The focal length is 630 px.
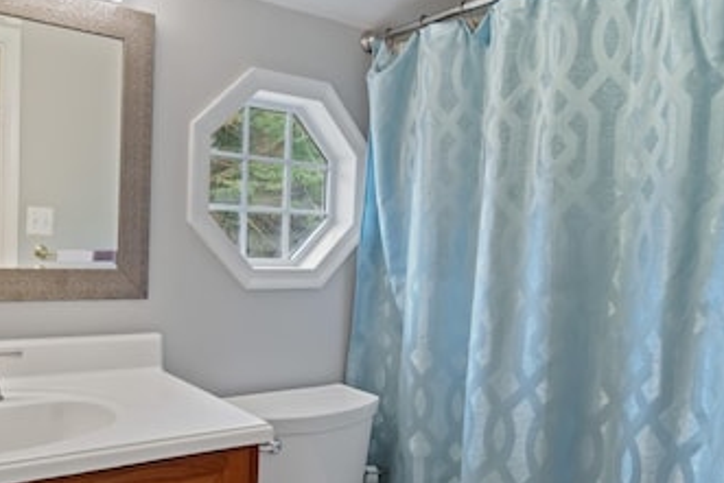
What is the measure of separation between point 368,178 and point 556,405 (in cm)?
93

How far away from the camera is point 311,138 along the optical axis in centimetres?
206

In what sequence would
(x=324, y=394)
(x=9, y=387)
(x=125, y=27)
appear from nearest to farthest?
(x=9, y=387) < (x=125, y=27) < (x=324, y=394)

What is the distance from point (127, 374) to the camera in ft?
4.88

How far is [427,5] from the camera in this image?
2.00m

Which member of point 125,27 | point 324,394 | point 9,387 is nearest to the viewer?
point 9,387

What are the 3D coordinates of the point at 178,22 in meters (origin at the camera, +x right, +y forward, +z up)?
(-0.50, 1.65, 0.58)

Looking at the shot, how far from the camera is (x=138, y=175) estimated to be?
1.57m

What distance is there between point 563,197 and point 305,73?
861 millimetres

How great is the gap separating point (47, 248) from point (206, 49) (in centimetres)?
69

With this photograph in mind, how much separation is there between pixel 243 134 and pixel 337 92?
35 centimetres

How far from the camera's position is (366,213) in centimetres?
207

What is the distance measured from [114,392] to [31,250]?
0.41 meters

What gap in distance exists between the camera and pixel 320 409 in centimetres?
168

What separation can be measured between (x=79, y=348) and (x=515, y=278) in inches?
42.8

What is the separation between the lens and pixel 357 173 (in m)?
2.07

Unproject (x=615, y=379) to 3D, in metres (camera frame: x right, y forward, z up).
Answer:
(0.55, 1.43, -0.31)

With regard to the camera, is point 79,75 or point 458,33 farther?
point 458,33

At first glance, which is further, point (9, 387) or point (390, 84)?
point (390, 84)

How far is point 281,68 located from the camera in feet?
6.10

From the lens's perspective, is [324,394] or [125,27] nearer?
[125,27]

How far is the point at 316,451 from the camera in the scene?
1639mm

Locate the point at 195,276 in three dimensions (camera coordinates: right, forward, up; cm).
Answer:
(-47, 170, -10)
